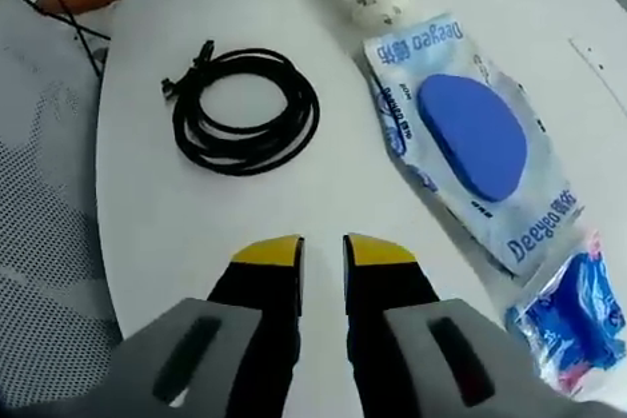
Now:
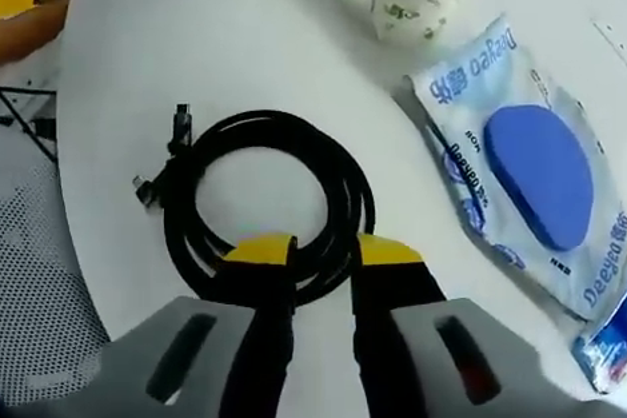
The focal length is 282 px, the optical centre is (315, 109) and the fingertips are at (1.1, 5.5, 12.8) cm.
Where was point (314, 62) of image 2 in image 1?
[303, 32]
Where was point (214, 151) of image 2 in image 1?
[221, 70]
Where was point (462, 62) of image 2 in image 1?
[405, 37]
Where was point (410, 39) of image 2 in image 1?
[373, 22]
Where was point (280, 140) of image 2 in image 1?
[265, 70]
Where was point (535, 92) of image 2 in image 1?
[475, 71]
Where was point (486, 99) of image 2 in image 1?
[424, 67]
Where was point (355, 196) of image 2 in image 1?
[306, 105]
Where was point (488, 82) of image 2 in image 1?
[430, 56]
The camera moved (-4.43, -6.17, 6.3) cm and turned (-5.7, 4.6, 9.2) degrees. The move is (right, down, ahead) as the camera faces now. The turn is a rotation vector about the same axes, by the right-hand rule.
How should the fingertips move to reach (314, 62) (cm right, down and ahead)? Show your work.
In image 1: (303, 32)
Lens distortion: small
Corrected for the turn = (303, 32) rotated by (5.7, -4.6, -9.2) degrees = (264, 5)
Parallax in y = 5 - 62 = -57 px
Pixels from centre = 5 - 109 = -104 px
Depth = (focal length * move down - pixels from centre * move ahead) / parallax = (282 * (-6.17) - (-104) * 6.3) / (-57) = (-1739.94 - (-655.2)) / (-57) = -1084.74 / (-57) = 19.0 cm
Right of the camera = (x - centre x) * depth / focal length = (314 - 315) * 19.0 / 282 = -0.1 cm
Down from the camera = (y - centre y) * depth / focal length = (62 - 109) * 19.0 / 282 = -3.2 cm
Offset = (right, down, depth) - fingertips = (-0.1, -3.2, 19.0) - (1.1, 5.5, 12.8) = (-1.2, -8.7, 6.2) cm
Would the fingertips close on that exact spot? no
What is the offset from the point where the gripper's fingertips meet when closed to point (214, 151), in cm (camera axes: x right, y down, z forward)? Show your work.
In image 1: (221, 70)
Lens distortion: small
Corrected for the turn = (221, 70) rotated by (5.7, -4.6, -9.2) degrees = (186, 58)
Parallax in y = 58 - 151 = -93 px
Pixels from centre = 58 - 109 = -51 px
Depth = (focal length * move down - pixels from centre * move ahead) / parallax = (282 * (-6.17) - (-51) * 6.3) / (-93) = (-1739.94 - (-321.3)) / (-93) = -1418.64 / (-93) = 15.3 cm
Right of the camera ≈ -5.8 cm
Down from the camera ≈ 2.4 cm
Offset = (right, down, depth) - fingertips = (-5.8, 2.4, 15.3) - (1.1, 5.5, 12.8) = (-6.9, -3.1, 2.5) cm
Would the fingertips close on that exact spot? no
